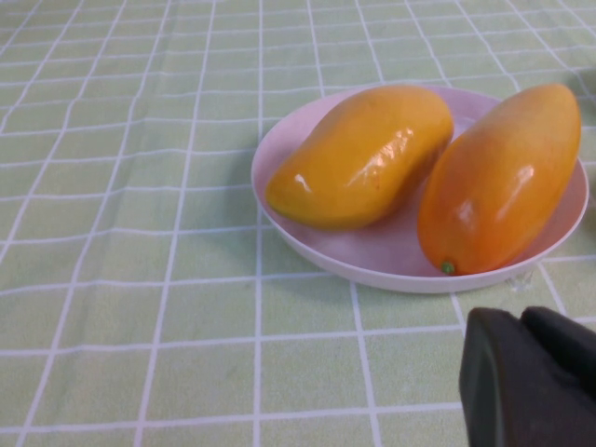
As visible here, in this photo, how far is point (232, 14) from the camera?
0.541m

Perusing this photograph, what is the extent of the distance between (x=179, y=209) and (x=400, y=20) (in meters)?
0.300

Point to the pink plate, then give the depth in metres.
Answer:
(372,256), 0.290 metres

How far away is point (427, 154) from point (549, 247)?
0.075m

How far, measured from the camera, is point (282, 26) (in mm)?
514

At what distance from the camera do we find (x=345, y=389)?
236 mm

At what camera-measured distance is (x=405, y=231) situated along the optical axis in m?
0.300

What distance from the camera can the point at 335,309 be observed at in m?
0.268

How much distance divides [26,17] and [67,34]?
0.076 metres

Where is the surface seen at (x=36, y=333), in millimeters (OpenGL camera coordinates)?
(-121, -48, -267)

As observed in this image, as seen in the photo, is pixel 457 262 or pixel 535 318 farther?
pixel 457 262

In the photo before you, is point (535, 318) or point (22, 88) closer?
point (535, 318)

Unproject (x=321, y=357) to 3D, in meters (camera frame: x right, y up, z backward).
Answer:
(0.012, -0.056, -0.248)

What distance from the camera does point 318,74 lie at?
442 mm

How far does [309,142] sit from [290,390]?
0.126m

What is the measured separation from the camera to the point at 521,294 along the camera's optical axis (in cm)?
26.8

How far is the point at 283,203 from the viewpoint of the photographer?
279mm

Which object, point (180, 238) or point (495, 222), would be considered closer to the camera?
point (495, 222)
